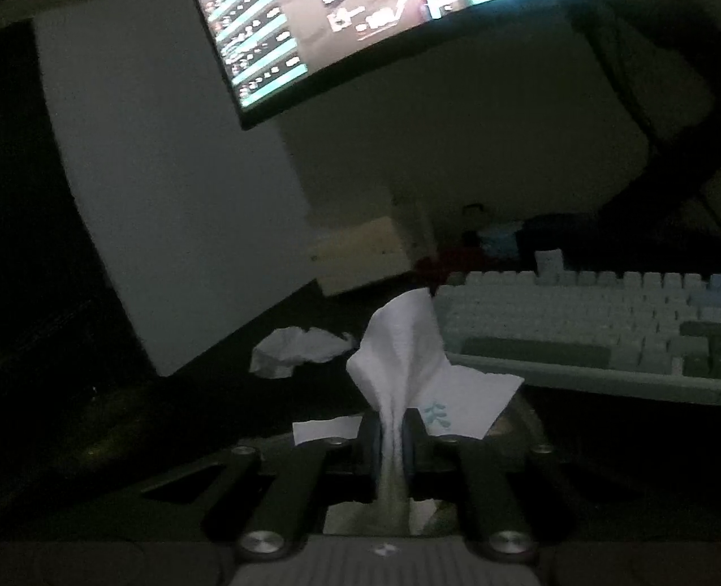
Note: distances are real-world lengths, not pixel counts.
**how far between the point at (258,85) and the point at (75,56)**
104.7 cm

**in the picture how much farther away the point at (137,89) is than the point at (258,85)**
64.2 cm

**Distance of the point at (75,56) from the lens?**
89.7 cm

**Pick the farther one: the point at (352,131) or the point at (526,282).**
the point at (352,131)

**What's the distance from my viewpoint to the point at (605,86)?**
38.6 cm

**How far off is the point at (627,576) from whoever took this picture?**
3.9 cm

